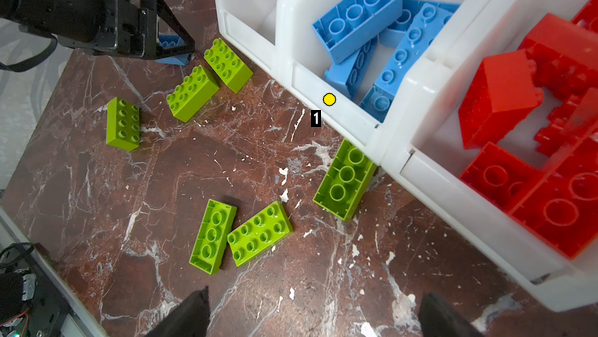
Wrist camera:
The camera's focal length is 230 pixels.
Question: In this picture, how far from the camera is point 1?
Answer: ~19.1 cm

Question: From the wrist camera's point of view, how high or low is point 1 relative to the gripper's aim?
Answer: 4.8 cm up

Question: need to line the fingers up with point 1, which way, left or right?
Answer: Right

